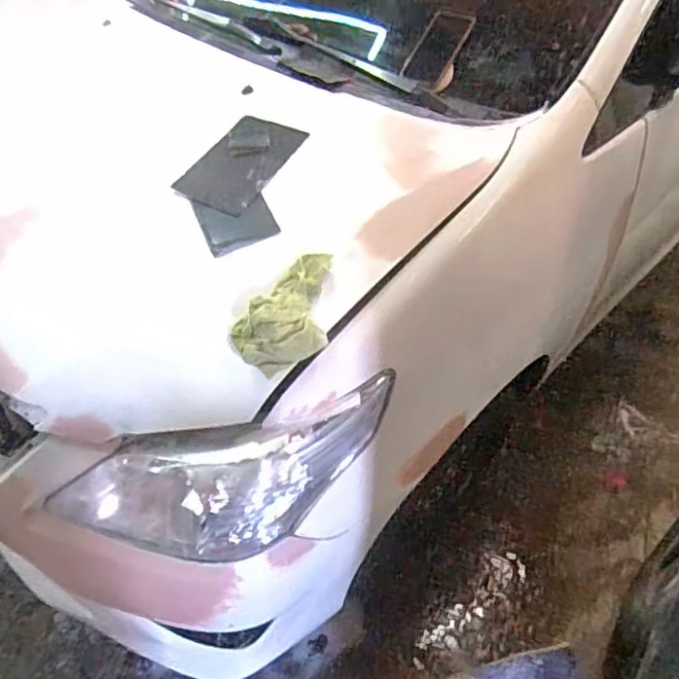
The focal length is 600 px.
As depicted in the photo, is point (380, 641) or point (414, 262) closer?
point (414, 262)

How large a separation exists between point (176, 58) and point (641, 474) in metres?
1.86

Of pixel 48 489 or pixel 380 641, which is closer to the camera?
pixel 48 489

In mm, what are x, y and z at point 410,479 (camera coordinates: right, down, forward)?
(128, 254, 1085)

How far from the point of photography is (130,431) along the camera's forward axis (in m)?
0.84

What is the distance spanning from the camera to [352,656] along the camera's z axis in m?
1.50

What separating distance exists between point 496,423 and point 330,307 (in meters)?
1.07

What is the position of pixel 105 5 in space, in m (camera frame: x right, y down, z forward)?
(-0.604, -0.861, 1.533)

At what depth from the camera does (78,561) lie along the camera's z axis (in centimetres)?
102.6

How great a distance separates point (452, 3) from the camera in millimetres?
1222

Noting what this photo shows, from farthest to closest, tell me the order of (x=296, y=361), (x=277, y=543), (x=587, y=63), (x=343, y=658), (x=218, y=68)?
1. (x=343, y=658)
2. (x=218, y=68)
3. (x=587, y=63)
4. (x=277, y=543)
5. (x=296, y=361)

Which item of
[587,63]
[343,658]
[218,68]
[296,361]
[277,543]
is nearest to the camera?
[296,361]

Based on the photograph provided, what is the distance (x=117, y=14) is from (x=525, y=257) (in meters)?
1.18

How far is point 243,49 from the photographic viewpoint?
51.34 inches

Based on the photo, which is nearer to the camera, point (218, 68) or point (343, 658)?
point (218, 68)

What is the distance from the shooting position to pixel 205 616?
1030mm

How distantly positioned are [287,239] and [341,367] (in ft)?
0.71

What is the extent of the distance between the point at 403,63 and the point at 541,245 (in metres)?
0.45

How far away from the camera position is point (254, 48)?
1.30m

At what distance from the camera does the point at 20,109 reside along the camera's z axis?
52.41 inches

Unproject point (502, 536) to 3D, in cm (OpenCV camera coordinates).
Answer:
(46.5, 56.5, 171.7)

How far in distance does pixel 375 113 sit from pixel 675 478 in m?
1.61

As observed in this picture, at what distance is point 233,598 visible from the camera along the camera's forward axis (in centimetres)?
94.9
